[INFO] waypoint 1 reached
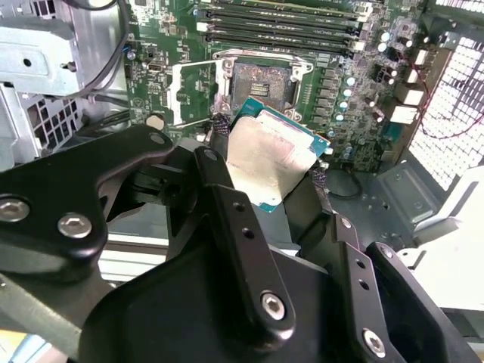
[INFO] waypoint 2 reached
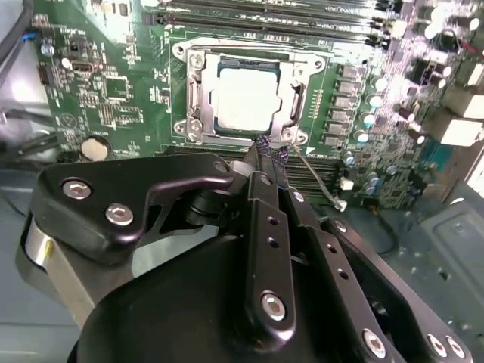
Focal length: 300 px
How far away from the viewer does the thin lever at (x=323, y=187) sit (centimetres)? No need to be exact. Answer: 25 centimetres.
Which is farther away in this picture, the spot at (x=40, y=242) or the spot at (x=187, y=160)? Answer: The spot at (x=187, y=160).
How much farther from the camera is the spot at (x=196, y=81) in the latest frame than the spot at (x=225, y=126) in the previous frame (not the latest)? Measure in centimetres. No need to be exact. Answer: 7 centimetres.
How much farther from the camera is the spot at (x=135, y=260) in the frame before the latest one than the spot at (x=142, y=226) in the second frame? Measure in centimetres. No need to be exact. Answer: 18 centimetres.
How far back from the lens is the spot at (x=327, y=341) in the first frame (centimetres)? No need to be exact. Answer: 7 centimetres.
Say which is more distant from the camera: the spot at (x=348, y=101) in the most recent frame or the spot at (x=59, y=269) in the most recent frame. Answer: The spot at (x=348, y=101) in the most recent frame.
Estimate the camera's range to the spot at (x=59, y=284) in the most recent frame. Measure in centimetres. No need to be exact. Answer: 7 centimetres.
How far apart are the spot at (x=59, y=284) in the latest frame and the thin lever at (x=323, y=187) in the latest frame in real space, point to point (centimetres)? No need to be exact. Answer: 21 centimetres.
